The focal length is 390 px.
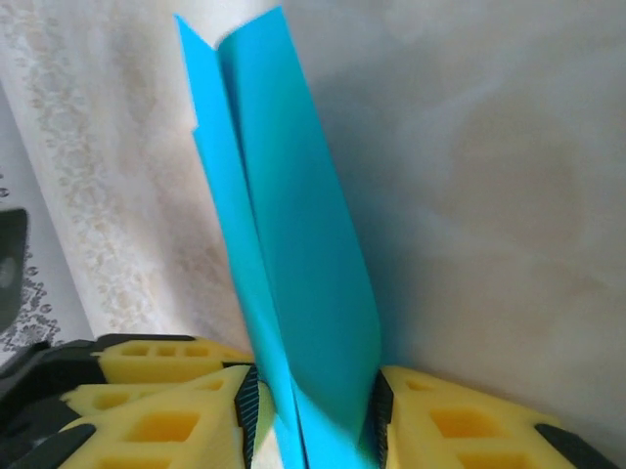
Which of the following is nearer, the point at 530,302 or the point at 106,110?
the point at 530,302

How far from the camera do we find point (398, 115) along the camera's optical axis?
0.247 ft

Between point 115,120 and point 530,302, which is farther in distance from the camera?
point 115,120

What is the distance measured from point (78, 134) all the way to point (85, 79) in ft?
0.21

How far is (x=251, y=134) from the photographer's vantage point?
0.256 ft

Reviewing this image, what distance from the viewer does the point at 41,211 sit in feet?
1.85

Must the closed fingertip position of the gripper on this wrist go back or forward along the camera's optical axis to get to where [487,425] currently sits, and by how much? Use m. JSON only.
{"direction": "back", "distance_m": 0.025}

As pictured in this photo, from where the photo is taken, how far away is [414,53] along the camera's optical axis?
2.72 inches

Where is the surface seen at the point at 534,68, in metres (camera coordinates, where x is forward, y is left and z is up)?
(0.056, -0.033, 0.025)

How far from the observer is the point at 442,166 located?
2.82 inches

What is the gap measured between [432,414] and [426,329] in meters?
0.02

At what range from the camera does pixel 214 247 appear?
0.514 feet

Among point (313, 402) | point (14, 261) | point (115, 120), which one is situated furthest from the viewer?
point (115, 120)

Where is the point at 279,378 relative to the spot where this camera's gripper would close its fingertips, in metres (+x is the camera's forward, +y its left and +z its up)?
(0.027, 0.011, -0.009)

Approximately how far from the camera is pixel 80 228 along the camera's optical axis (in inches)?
14.91

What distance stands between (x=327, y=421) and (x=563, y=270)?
2.35 inches

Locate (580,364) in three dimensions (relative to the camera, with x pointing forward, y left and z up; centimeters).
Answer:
(6.3, -4.5, -2.1)

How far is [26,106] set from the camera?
409mm

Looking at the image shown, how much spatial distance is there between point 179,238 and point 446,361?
0.456 ft

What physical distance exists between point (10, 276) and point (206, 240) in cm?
6.7

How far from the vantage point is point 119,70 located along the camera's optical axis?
178mm

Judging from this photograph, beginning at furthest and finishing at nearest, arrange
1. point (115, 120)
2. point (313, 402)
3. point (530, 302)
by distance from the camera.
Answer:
point (115, 120) > point (313, 402) > point (530, 302)

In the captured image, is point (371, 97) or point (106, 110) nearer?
point (371, 97)

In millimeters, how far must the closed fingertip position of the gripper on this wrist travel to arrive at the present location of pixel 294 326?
19

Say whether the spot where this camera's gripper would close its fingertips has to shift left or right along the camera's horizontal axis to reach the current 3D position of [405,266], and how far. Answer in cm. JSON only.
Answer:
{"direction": "right", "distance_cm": 2.0}

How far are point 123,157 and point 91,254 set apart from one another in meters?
0.21

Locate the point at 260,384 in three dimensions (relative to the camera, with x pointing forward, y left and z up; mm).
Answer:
(135, 18, -51)
